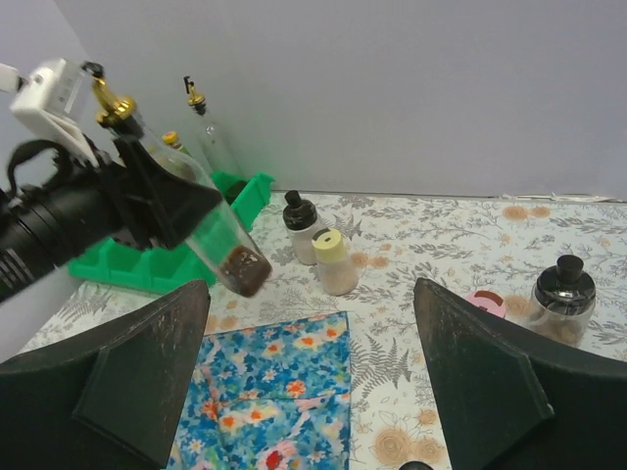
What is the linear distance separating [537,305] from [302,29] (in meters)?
0.556

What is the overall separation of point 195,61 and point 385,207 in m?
0.480

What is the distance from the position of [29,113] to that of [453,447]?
31.3cm

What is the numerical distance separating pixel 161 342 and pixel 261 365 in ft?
1.641

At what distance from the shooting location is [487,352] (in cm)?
8.7

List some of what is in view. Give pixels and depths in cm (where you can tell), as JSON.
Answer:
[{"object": "pink-lidded jar", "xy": [487, 302]}, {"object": "cream shaker", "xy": [335, 262], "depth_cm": 60.0}, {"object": "clear black-capped jar", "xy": [563, 294]}, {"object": "white black-capped bottle", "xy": [299, 227], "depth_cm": 65.2}]

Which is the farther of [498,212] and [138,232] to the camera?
[498,212]

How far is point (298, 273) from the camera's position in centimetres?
70.4

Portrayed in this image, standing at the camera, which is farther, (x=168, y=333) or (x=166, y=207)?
(x=166, y=207)

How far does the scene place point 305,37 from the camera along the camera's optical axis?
2.155 ft

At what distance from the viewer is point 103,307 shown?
0.773 m

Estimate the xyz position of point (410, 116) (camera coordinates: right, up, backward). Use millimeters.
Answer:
(175, 222, -691)

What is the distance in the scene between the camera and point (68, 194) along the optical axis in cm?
29.1

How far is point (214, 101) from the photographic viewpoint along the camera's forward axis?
2.675ft

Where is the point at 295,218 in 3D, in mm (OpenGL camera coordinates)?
(-31, 34, -647)

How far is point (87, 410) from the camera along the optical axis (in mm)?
70

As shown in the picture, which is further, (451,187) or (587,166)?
(451,187)

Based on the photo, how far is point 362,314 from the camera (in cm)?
60.5
